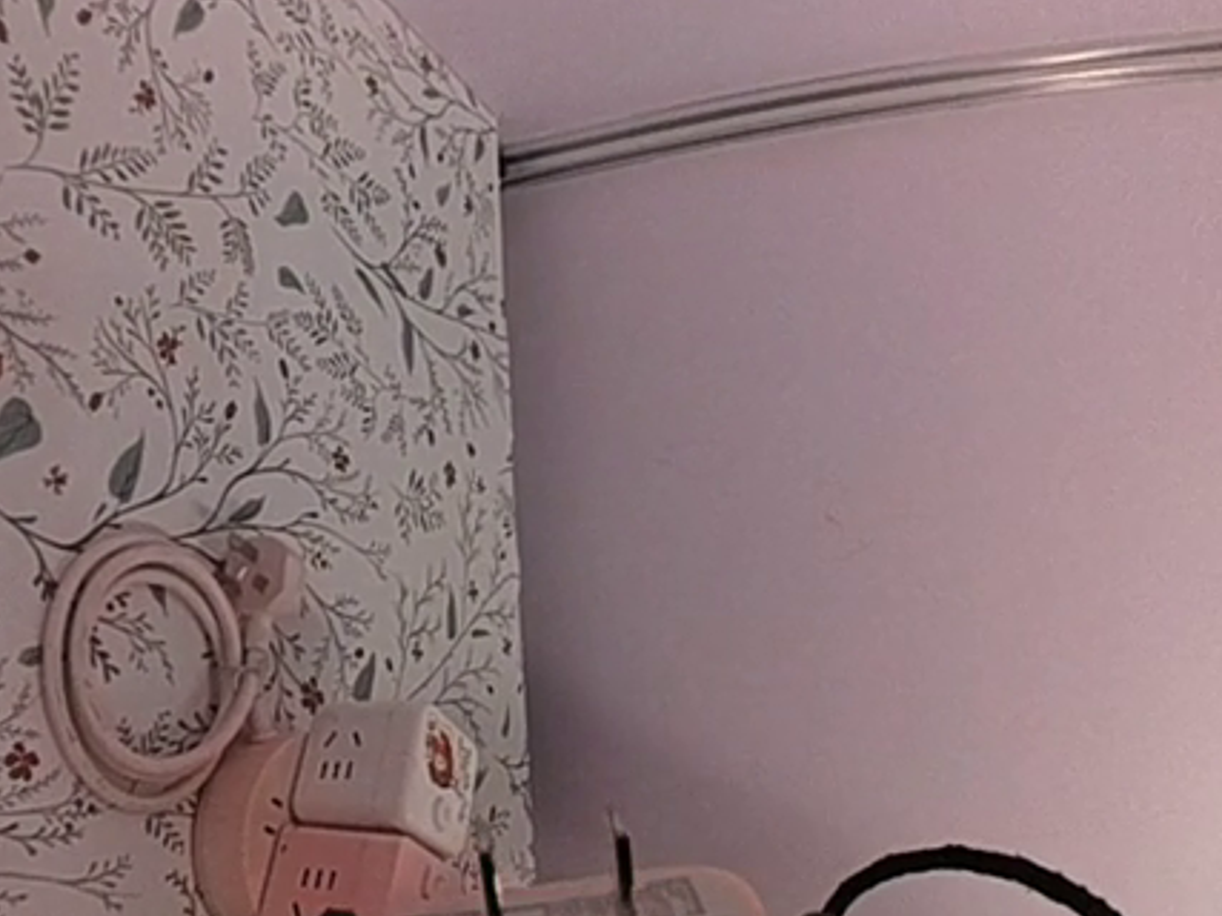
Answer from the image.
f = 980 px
(1) What's the end-to-end length of the plug at [390, 765]?
Solution: 75mm
(2) camera to the plug at [390, 765] distance pls
Solution: 376mm
